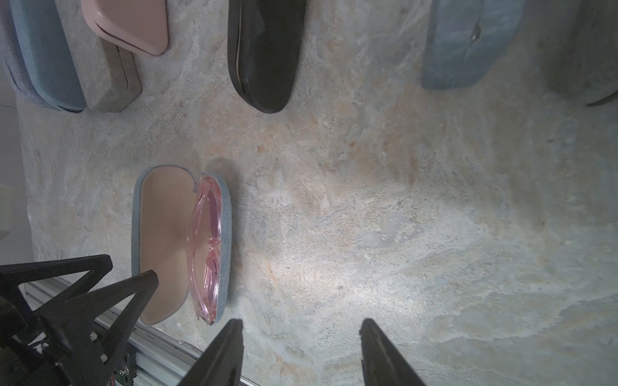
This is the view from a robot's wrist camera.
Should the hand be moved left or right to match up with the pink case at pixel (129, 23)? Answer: left
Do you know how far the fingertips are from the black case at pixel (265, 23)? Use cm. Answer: 18.9
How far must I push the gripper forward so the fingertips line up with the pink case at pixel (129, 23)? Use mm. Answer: 220
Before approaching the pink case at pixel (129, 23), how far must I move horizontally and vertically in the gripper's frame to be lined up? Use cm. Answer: 18.4 left, then 14.3 up
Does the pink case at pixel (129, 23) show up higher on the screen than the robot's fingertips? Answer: yes
